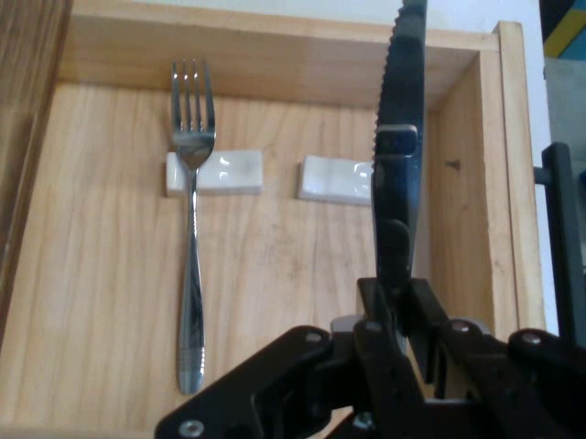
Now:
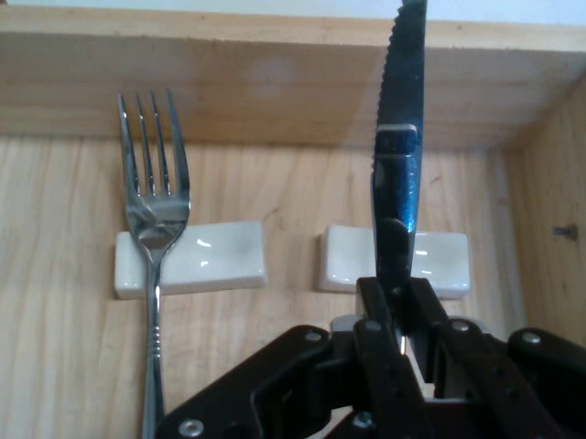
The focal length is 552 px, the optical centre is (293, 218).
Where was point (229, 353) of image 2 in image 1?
[238, 234]
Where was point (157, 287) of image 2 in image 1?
[194, 190]
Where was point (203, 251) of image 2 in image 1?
[223, 168]
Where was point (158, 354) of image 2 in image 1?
[194, 231]
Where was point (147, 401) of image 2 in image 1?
[187, 258]
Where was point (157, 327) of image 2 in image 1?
[193, 215]
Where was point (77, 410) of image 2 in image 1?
[142, 263]
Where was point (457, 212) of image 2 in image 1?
hidden
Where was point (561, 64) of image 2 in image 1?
[457, 57]
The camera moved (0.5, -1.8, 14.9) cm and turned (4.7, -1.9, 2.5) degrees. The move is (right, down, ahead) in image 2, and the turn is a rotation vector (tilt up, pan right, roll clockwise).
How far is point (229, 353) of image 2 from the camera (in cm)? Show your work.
In image 1: (238, 234)
Lens distortion: small
With the camera's turn undone = (238, 234) rotated by (-4.7, 1.9, -2.5) degrees = (258, 281)
Parallax in y = 281 - 353 = -72 px
Pixels from centre = 281 - 218 = 63 px
Depth = (focal length · move down - pixels from centre · move ahead) / parallax = (552 · (-1.8) - 63 · 14.9) / (-72) = (-993.6 - 938.7) / (-72) = -1932.3 / (-72) = 26.8 cm
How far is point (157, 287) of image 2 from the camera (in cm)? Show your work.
In image 1: (194, 190)
Lens distortion: small
With the camera's turn undone = (194, 190) rotated by (-4.7, 1.9, -2.5) degrees = (213, 239)
Parallax in x = 213 - 157 = 56 px
Pixels from centre = 213 - 293 = -80 px
Depth = (focal length · move right - pixels from centre · move ahead) / parallax = (552 · 0.5 - (-80) · 14.9) / 56 = (276 - (-1192)) / 56 = 1468 / 56 = 26.2 cm
